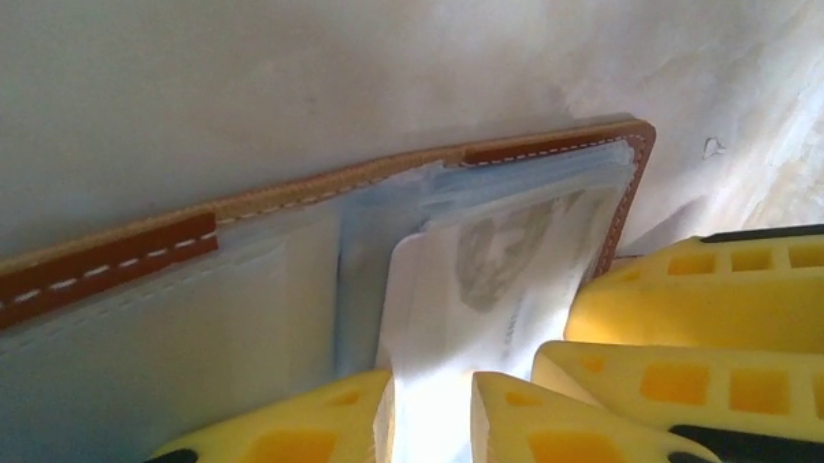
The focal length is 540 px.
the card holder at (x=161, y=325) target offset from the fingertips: left: 1.3 inches, up: 1.2 inches and back: 0.7 inches
